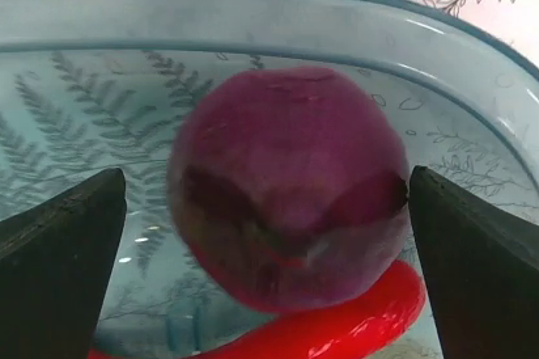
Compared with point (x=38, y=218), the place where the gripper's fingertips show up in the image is higher.
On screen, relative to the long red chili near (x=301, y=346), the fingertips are higher.
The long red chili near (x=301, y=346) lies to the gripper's right.
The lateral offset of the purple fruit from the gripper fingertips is 6mm to the right.
